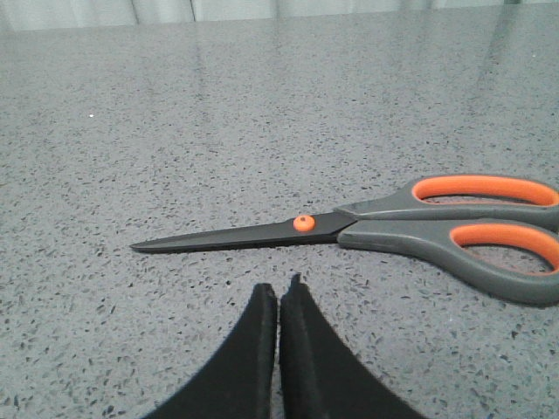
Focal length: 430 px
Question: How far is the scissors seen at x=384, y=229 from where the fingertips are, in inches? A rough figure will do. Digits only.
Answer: 4

